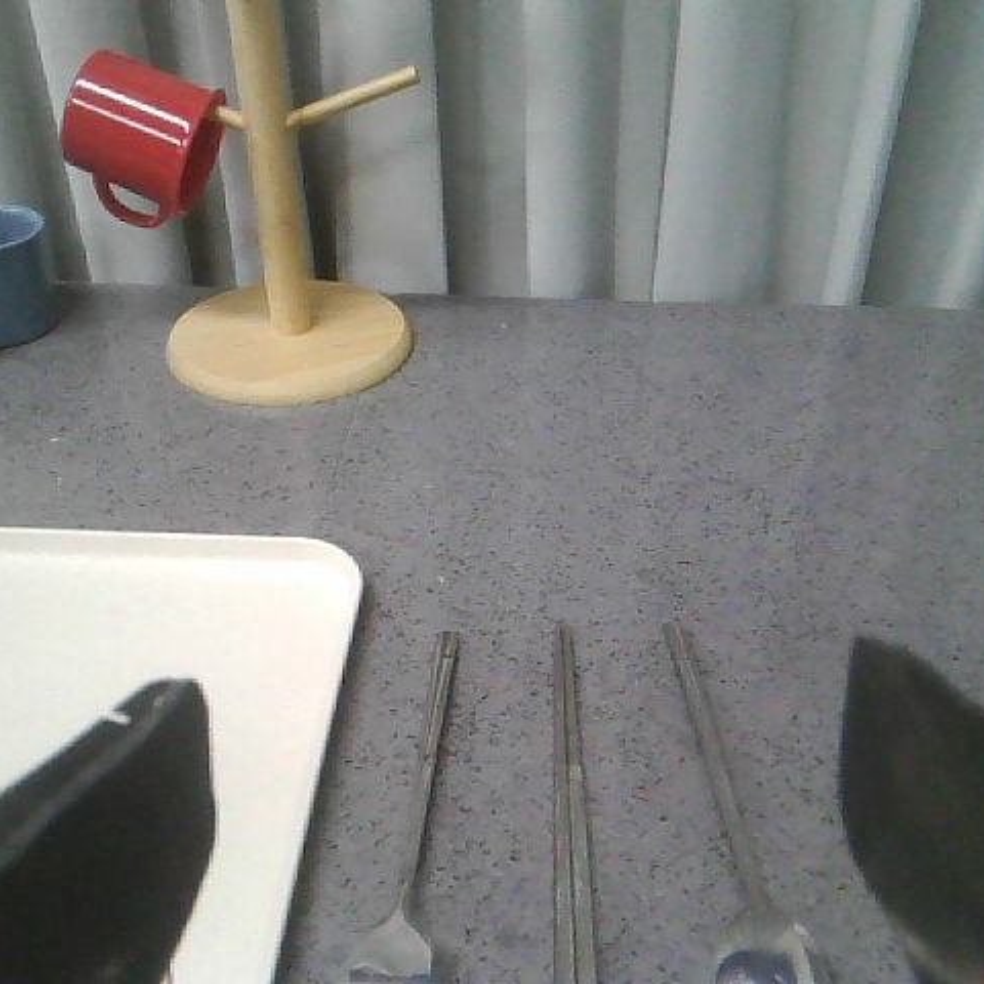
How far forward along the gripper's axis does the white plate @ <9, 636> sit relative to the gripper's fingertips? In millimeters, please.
Estimated 269 millimeters.
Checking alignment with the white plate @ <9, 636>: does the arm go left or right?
Pretty sure it's left.
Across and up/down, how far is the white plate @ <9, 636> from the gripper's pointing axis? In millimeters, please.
You'd move 213 millimeters to the left and 141 millimeters down.
